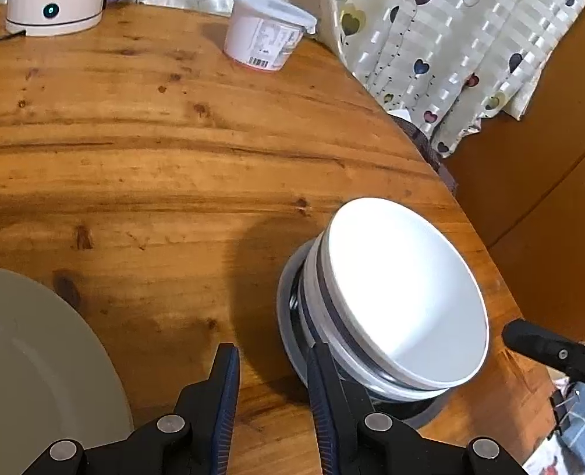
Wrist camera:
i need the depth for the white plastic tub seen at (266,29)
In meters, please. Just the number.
0.39
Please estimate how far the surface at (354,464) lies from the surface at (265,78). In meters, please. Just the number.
0.45
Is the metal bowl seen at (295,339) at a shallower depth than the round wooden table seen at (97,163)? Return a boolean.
true
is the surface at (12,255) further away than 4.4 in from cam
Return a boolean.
true
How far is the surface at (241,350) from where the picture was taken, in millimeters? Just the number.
196
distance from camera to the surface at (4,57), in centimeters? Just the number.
26
